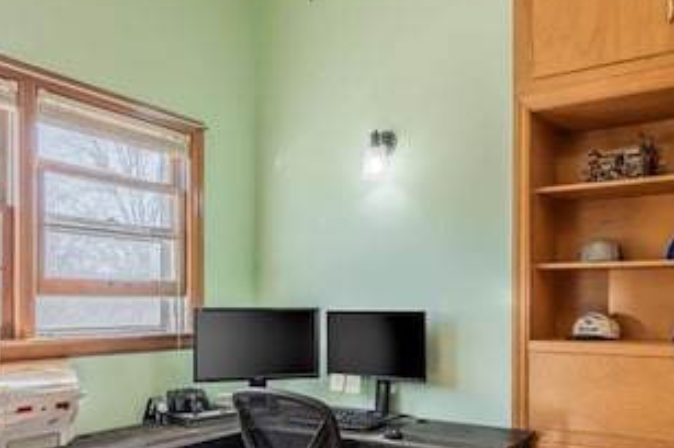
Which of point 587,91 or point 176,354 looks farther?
point 176,354

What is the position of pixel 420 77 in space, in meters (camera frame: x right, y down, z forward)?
(0.41, -0.68, 3.06)

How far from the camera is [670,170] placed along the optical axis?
8.41ft

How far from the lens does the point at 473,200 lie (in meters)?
2.82

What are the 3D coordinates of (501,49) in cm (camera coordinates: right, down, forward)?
(74, -76, 281)

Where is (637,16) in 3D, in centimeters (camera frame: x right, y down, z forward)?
(117, -79, 241)

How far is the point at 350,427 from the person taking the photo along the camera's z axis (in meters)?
2.53

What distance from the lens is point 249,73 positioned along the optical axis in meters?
3.66

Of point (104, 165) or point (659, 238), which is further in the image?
point (104, 165)

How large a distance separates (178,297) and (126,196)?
554mm

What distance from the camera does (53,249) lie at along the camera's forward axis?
9.30ft

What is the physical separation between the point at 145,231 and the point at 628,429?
94.0 inches

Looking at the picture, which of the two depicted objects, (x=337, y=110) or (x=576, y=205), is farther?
(x=337, y=110)

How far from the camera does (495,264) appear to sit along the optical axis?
8.93 feet

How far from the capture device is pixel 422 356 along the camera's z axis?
2.73 meters

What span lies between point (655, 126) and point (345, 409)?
1.90 metres

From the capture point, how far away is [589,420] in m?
2.34

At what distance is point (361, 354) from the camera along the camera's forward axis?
9.46 ft

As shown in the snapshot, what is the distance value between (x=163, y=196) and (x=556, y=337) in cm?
206

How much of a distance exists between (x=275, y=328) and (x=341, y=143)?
3.35 ft

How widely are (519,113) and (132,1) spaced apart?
1.86m
